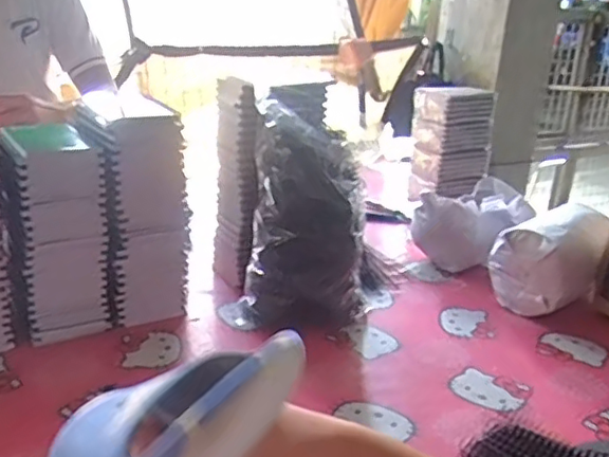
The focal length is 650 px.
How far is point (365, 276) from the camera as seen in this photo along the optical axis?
3.090 feet

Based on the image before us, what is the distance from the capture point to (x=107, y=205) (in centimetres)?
73.1

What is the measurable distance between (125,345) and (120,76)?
128.0 cm

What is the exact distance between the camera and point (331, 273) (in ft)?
2.593

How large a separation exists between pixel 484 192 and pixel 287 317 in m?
0.503

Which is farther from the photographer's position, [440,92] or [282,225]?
[440,92]

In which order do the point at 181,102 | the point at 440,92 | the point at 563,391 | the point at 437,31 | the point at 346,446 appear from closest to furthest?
1. the point at 346,446
2. the point at 563,391
3. the point at 440,92
4. the point at 181,102
5. the point at 437,31

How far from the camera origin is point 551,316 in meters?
0.863

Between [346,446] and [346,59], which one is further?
[346,59]

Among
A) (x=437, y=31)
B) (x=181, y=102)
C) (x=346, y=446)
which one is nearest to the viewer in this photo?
(x=346, y=446)

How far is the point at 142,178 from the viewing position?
2.432ft

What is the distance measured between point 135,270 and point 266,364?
0.585 m

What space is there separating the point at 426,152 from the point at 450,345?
1.871 ft

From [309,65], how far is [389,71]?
0.337 metres

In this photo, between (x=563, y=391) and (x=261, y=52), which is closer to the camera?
(x=563, y=391)

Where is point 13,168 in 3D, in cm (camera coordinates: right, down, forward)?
(-30.4, -6.2, 67.3)

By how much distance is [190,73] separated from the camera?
6.372 ft

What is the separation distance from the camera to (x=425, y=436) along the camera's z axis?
0.634 m

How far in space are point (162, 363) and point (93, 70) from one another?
76.6cm

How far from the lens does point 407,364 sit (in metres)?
0.752

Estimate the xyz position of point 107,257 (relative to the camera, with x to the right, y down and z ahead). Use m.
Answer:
(-0.231, 0.034, 0.754)

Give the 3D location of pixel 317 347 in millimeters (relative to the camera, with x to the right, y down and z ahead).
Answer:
(16, 142, 773)

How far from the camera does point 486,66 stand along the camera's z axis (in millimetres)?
2297
